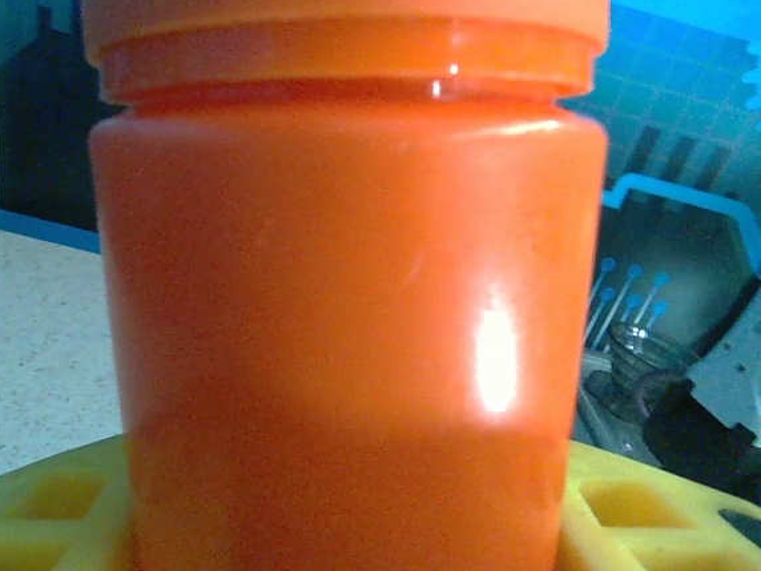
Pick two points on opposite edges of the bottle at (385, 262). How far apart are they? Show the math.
True span ≈ 5.2 cm
Edge pixels: (104, 262), (592, 262)
Span in the image = 592 − 104 = 488 px
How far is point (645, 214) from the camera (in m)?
0.623
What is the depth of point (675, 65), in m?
0.556
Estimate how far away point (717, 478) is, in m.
0.341
